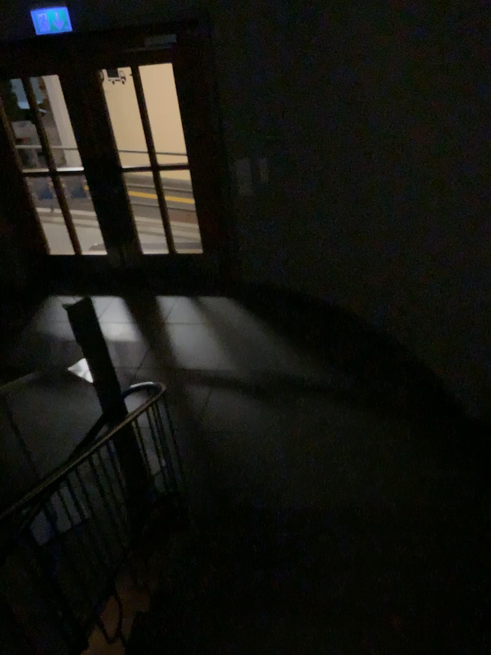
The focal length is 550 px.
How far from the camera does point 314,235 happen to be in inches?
188

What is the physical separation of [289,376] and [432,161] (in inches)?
73.4

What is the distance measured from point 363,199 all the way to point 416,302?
87cm

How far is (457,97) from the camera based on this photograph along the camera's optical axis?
119 inches

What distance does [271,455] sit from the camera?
11.9 feet

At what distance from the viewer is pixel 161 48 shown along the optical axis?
4.58 metres

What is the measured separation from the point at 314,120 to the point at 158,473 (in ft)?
9.19

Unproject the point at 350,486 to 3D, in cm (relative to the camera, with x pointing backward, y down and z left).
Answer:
(-332, 100, -64)

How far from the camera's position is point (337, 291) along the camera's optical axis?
4883mm

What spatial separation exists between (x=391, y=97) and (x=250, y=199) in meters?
1.75

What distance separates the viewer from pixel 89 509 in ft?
8.07

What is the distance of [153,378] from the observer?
439cm

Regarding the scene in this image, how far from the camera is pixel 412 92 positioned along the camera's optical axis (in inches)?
132

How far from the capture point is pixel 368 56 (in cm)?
358

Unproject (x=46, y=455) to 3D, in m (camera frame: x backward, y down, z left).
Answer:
(-3.87, 0.95, 1.40)

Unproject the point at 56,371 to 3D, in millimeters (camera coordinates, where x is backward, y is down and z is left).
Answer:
(-4695, 432, 1606)

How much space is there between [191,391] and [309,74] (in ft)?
8.26
